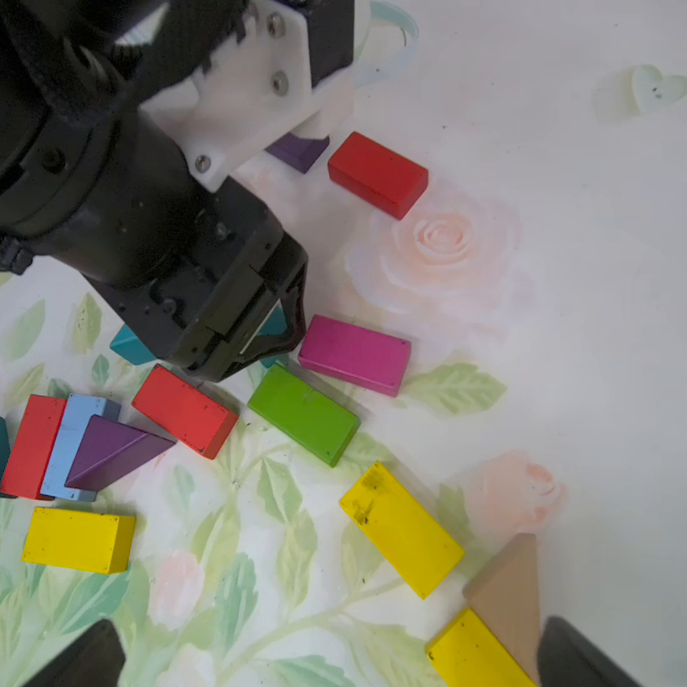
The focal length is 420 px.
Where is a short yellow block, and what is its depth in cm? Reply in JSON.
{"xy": [77, 541], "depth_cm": 24.3}
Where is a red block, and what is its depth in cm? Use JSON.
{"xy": [31, 445], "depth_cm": 26.4}
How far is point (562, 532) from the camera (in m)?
0.209
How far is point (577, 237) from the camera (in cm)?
24.5
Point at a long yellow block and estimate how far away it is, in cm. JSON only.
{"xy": [402, 527], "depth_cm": 21.0}
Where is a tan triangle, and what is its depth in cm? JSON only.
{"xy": [509, 596], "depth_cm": 18.2}
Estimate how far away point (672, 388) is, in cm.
21.6
